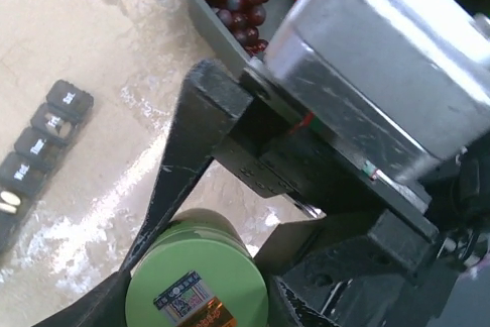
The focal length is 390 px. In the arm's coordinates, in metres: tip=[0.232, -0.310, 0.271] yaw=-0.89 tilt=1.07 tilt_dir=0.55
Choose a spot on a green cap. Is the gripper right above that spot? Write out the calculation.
Green cap: at (196, 307)
Where the gripper would land: (198, 281)
Offset right in the image ~ -0.003 m
Offset up in the image ~ -0.010 m
Image right, in the arm's axes = (cos(yaw), sin(yaw)) = (cos(-0.89), sin(-0.89)) = (0.629, -0.777)
Image up, in the arm's axes = (-sin(yaw), cos(yaw)) = (0.777, 0.629)
Move = offset right * image right + offset up * image up = -0.003 * (0.629, -0.777) + (-0.010) * (0.777, 0.629) = (-0.010, -0.004) m
Goal = tip + move = (0.232, -0.310) + (-0.010, -0.004) = (0.222, -0.314) m
Distance to move = sqrt((-0.010)**2 + (-0.004)**2) = 0.011 m
Lined up (within 0.02 m)? 0.011 < 0.02, so yes
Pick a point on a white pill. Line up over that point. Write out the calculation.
White pill: at (7, 198)
Where the gripper would land: (198, 281)
Offset right in the image ~ -0.133 m
Offset up in the image ~ 0.086 m
Image right, in the arm's axes = (cos(yaw), sin(yaw)) = (cos(-0.89), sin(-0.89)) = (0.629, -0.777)
Image up, in the arm's axes = (-sin(yaw), cos(yaw)) = (0.777, 0.629)
Move = offset right * image right + offset up * image up = -0.133 * (0.629, -0.777) + 0.086 * (0.777, 0.629) = (-0.017, 0.157) m
Goal = tip + move = (0.232, -0.310) + (-0.017, 0.157) = (0.215, -0.153) m
Distance to move = sqrt((-0.017)**2 + 0.157**2) = 0.158 m
Lined up already (within 0.02 m)? 0.158 >= 0.02, so no
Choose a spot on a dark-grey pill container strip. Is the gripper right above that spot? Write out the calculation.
Dark-grey pill container strip: at (17, 178)
Where the gripper would land: (198, 281)
Offset right in the image ~ -0.124 m
Offset up in the image ~ 0.101 m
Image right, in the arm's axes = (cos(yaw), sin(yaw)) = (cos(-0.89), sin(-0.89)) = (0.629, -0.777)
Image up, in the arm's axes = (-sin(yaw), cos(yaw)) = (0.777, 0.629)
Move = offset right * image right + offset up * image up = -0.124 * (0.629, -0.777) + 0.101 * (0.777, 0.629) = (0.000, 0.160) m
Goal = tip + move = (0.232, -0.310) + (0.000, 0.160) = (0.232, -0.150) m
Distance to move = sqrt(0.000**2 + 0.160**2) = 0.160 m
Lined up (within 0.02 m)? 0.160 >= 0.02, so no
